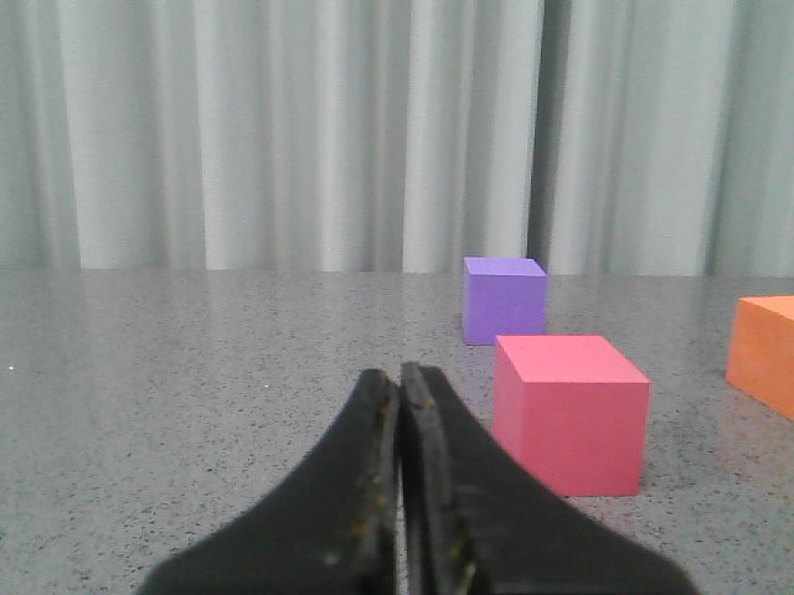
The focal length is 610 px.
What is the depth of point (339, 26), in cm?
65.8
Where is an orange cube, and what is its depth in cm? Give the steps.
Position in the image: (762, 346)
Opposite edges: (760, 298), (760, 399)
Size in the image = 399 - 298 = 101 px
Physical size ≈ 6.7 cm
Depth = focal length · physical size / size in the image = 610 · 6.7 / 101 = 40.5 cm
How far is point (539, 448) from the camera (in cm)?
29.3
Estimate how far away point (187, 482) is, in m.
0.30
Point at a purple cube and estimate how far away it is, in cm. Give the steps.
Position in the image: (503, 288)
Opposite edges: (463, 300), (545, 302)
Size in the image = √((545 - 463)² + (302 - 300)²) = 82 px
Physical size ≈ 6.5 cm
Depth = focal length · physical size / size in the image = 610 · 6.5 / 82 = 48.4 cm
